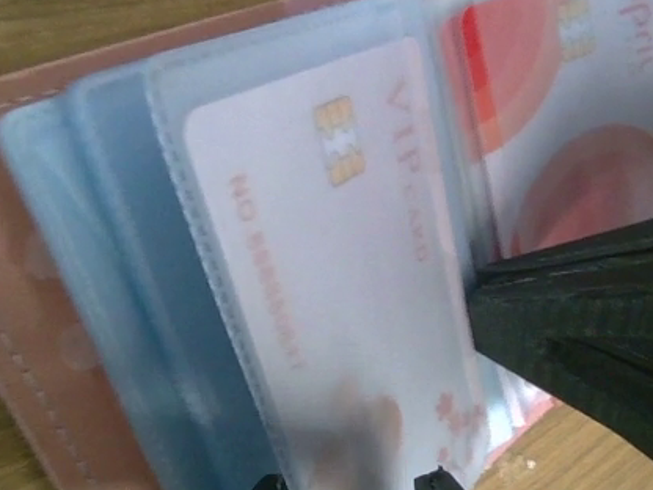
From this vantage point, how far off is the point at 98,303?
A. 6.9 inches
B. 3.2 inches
B. 3.2 inches
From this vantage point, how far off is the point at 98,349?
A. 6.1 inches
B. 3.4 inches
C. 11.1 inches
B. 3.4 inches
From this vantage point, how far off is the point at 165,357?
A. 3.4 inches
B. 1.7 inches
A. 3.4 inches
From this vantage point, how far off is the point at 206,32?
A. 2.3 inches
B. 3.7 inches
B. 3.7 inches
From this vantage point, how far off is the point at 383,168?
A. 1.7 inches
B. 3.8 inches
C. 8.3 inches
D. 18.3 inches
B. 3.8 inches
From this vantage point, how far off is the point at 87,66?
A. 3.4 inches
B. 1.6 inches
A. 3.4 inches
